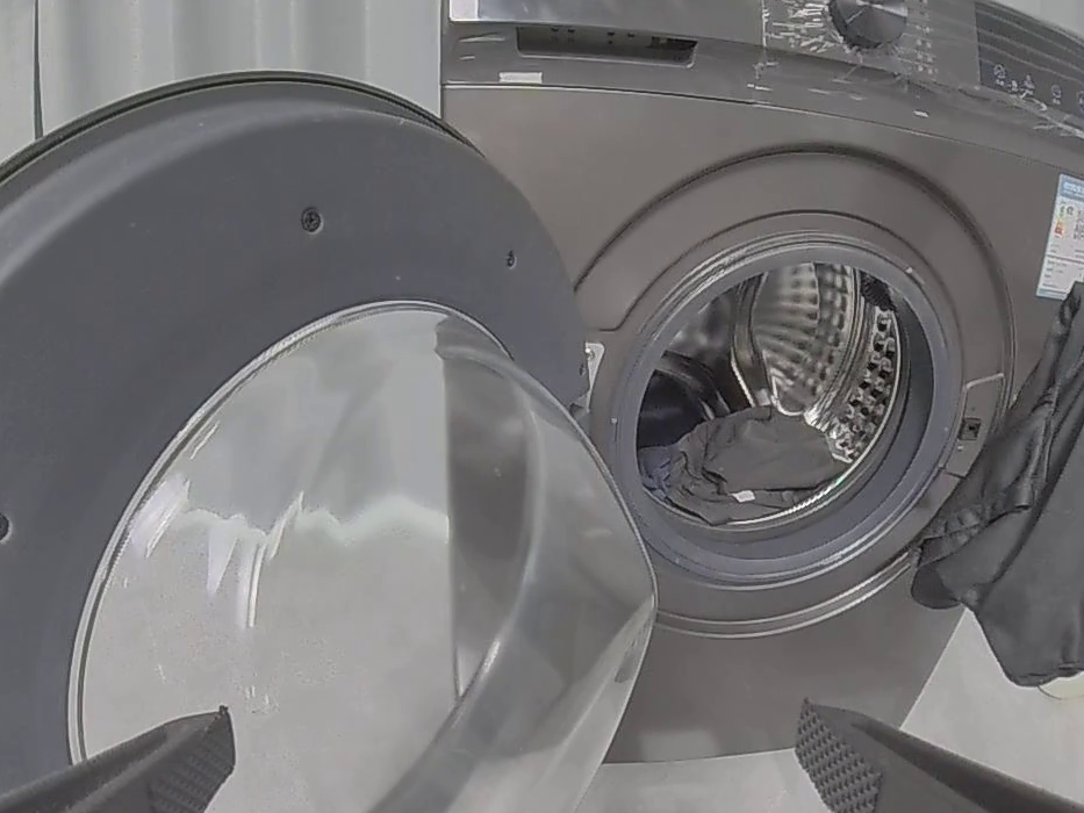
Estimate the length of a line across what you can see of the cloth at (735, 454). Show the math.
True size ~ 11.0 cm
Endpoints: (723, 416), (755, 512)
Apparent size = sqrt((755 - 723)**2 + (512 - 416)**2) = 101 px
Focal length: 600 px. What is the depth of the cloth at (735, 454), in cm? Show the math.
Depth = focal length * true size / apparent size = 600 * 11.0 / 101 = 65.3 cm
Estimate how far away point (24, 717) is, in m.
0.131
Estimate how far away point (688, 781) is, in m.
0.642
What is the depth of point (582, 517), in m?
0.289
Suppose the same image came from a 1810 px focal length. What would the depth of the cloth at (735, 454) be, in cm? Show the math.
Depth = focal length * true size / apparent size = 1810 * 11.0 / 101 = 197.1 cm
